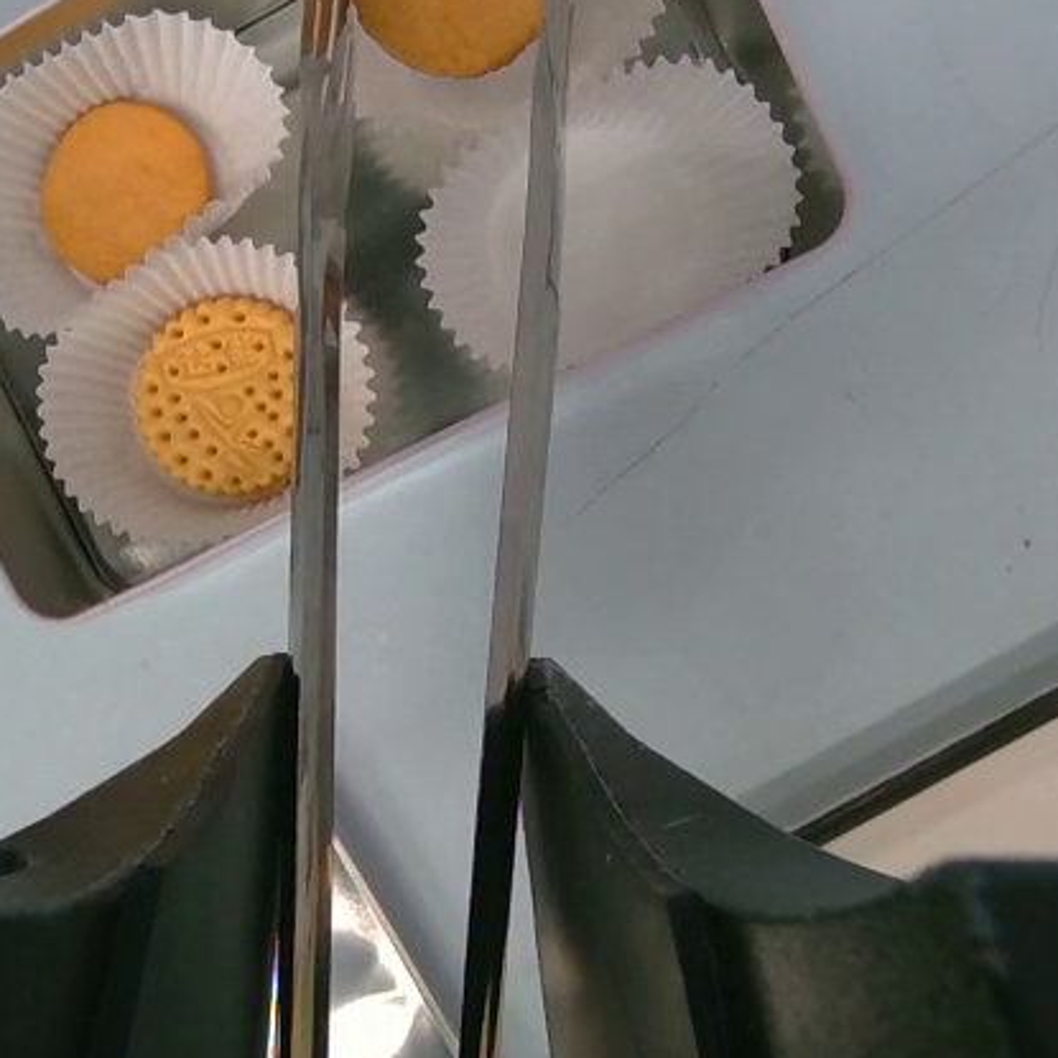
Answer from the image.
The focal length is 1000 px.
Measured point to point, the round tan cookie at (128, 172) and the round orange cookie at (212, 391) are 2.3 inches apart.
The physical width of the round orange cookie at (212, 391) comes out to 1.6 inches.
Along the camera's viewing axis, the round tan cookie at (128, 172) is 9.4 inches out.
